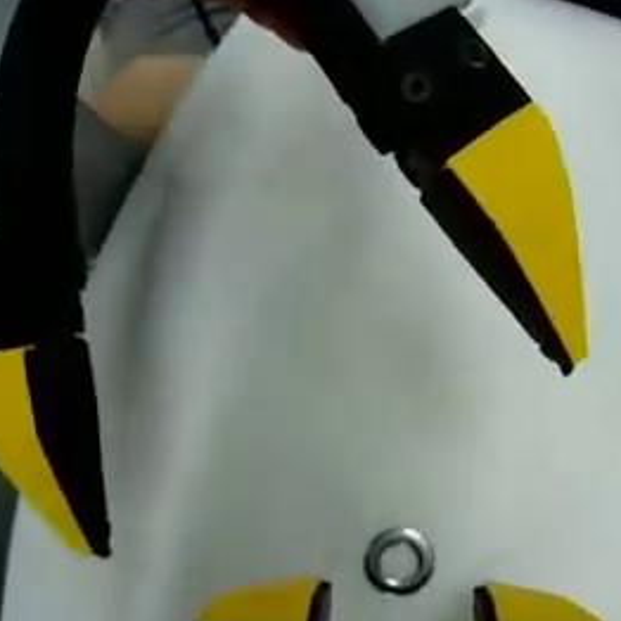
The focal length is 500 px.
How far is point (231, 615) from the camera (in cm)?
8.5
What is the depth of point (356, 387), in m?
0.15
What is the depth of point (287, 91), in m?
0.18
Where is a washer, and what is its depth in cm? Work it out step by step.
Position in the image: (399, 560)
Edges: (373, 587), (424, 536)
Size in the image = sqrt((424 - 373)^2 + (587 - 536)^2) = 72 px
Physical size: about 2.0 cm
Distance from the camera = focal length * physical size / size in the image = 500 * 2.0 / 72 = 13.9 cm
